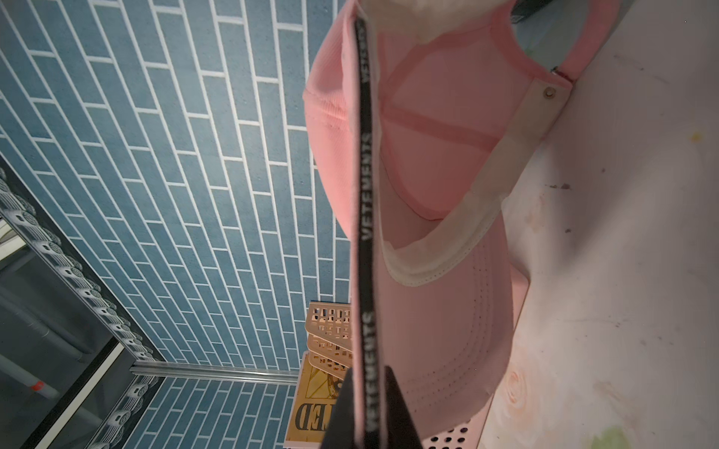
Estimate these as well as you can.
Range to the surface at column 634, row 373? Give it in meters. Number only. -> 0.138
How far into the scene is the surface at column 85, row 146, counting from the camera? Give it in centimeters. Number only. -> 46.3
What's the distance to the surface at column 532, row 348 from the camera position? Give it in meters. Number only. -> 0.215
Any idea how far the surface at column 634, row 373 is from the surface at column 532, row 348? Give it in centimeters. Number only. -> 8.0
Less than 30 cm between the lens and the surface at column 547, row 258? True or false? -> true
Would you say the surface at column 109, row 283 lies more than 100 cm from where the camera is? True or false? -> false
